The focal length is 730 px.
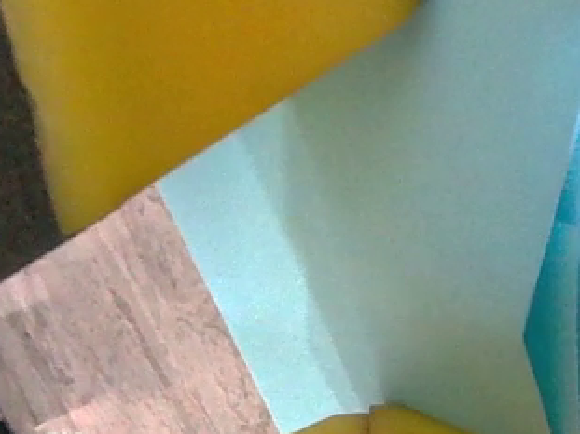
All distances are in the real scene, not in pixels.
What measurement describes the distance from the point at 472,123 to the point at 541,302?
1.8 cm

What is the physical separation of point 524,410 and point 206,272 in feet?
0.211

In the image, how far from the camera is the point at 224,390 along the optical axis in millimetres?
135

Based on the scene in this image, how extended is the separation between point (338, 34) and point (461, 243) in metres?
0.026

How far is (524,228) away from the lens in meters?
0.067

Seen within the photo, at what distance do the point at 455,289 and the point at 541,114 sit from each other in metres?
0.023

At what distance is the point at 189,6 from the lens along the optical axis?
0.053 metres

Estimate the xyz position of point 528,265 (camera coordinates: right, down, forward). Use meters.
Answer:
(0.023, 0.005, 0.069)

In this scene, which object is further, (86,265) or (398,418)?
(86,265)

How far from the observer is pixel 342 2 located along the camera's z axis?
0.201 ft

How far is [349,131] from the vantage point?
0.274 feet

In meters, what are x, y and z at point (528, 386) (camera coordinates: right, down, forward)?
(0.024, 0.017, 0.073)

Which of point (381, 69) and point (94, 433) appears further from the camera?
point (94, 433)

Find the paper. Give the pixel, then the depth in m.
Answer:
(454, 190), 0.073 m

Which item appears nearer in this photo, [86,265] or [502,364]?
[502,364]

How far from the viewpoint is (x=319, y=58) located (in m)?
0.060

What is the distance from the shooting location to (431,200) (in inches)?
3.00

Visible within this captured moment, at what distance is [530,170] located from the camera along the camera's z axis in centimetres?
6.5
